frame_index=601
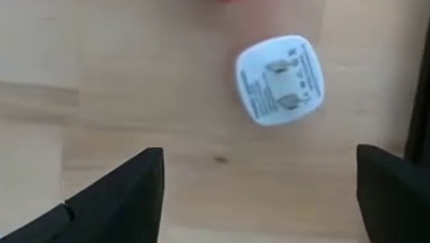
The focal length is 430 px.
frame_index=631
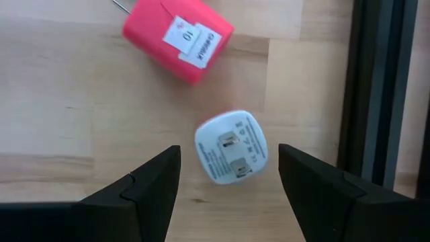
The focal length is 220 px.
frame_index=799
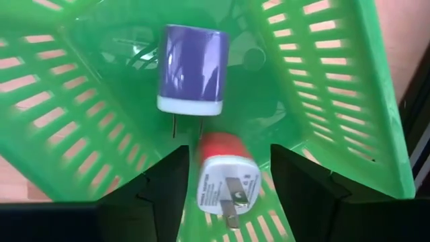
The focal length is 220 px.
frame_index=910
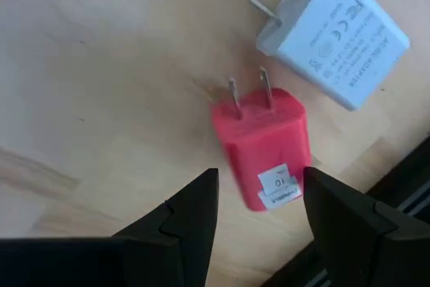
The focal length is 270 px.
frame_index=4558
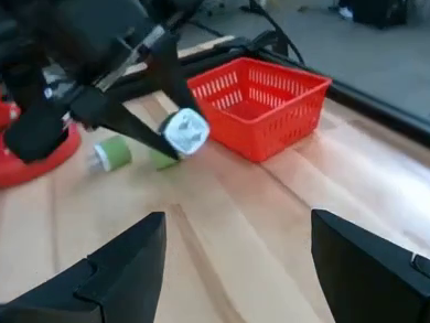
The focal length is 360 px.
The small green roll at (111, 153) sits 32 cm from the gripper's fingertips.
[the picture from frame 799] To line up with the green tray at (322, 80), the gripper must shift right.
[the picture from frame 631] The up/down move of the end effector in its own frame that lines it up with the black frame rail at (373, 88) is 3 cm up.
